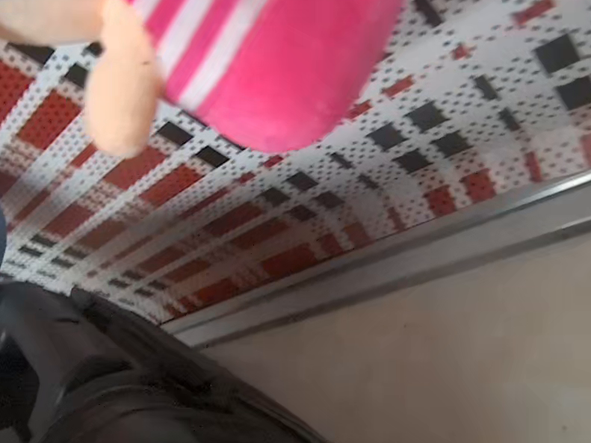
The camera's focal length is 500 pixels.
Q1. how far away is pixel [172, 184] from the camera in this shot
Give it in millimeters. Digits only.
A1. 378

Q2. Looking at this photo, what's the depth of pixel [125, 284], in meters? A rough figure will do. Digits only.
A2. 0.52

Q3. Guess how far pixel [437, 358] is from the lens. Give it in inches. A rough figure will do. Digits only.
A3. 13

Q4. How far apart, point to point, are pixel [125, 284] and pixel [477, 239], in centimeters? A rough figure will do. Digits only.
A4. 35

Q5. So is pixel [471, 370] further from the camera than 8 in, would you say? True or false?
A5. True

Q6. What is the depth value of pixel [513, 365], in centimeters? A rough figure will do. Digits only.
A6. 30

